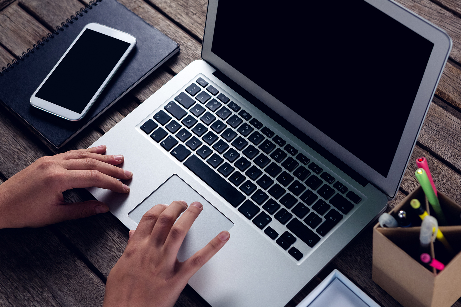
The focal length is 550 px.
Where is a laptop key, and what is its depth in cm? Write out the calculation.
Pixel: (214, 180)
Edge pixels: (187, 159), (241, 202)
Span in pixels = √((241 - 187)² + (202 - 159)²) = 69 px
Physical span ≈ 8.3 cm
Depth = focal length · physical span / span in pixels = 550 · 8.3 / 69 = 66.2 cm
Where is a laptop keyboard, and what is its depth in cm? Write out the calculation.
Pixel: (251, 165)
Edge pixels: (166, 105), (334, 226)
Span in pixels = √((334 - 166)² + (226 - 105)²) = 207 px
Physical span ≈ 25.1 cm
Depth = focal length · physical span / span in pixels = 550 · 25.1 / 207 = 66.7 cm
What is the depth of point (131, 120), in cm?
71.0
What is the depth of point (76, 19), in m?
0.807
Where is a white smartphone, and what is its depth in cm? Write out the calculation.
Pixel: (79, 79)
Edge pixels: (47, 111), (121, 31)
Span in pixels = √((121 - 47)² + (111 - 31)²) = 109 px
Physical span ≈ 14.7 cm
Depth = focal length · physical span / span in pixels = 550 · 14.7 / 109 = 74.2 cm
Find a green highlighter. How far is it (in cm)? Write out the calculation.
Pixel: (430, 195)
Edge pixels: (418, 168), (444, 224)
Span in pixels = √((444 - 418)² + (224 - 168)²) = 62 px
Physical span ≈ 5.9 cm
Depth = focal length · physical span / span in pixels = 550 · 5.9 / 62 = 52.3 cm
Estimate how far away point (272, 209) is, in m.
0.638
